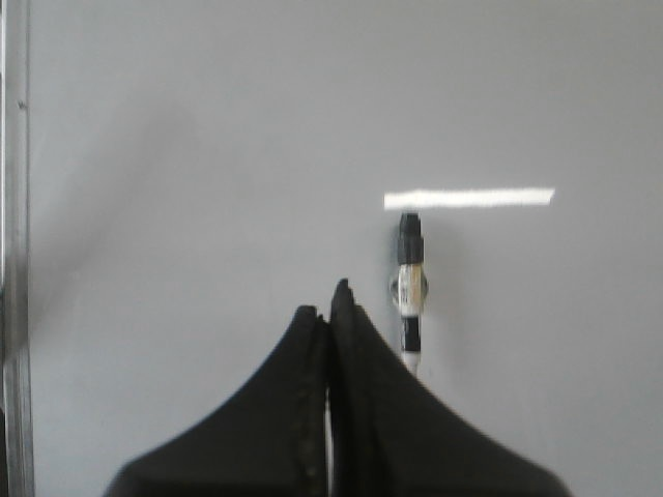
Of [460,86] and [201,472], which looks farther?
[460,86]

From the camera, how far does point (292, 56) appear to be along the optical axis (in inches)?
16.35

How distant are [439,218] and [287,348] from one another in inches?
12.60

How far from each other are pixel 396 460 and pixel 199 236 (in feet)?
1.228

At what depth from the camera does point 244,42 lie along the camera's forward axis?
417 mm

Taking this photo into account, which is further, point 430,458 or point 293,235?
point 293,235

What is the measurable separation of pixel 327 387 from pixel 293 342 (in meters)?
0.013

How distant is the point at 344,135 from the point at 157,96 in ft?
0.515

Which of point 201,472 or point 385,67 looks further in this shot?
point 385,67

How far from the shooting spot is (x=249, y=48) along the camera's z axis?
1.369 ft

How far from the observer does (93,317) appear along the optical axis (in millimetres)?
419

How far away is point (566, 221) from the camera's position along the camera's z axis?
40.2 cm

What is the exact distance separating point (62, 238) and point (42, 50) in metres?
0.158

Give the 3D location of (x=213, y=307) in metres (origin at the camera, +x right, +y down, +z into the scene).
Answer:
(-0.096, 0.066, 0.415)

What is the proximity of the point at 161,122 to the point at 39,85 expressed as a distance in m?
0.107

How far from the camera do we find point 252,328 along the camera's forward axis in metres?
0.413

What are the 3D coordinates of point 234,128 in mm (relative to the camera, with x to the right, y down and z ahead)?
(-80, -79, 417)

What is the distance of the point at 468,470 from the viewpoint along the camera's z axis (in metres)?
0.059

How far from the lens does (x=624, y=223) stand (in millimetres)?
399

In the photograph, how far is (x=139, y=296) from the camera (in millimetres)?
418

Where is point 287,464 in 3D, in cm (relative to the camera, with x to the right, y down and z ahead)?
(-0.5, 2.7, 5.8)
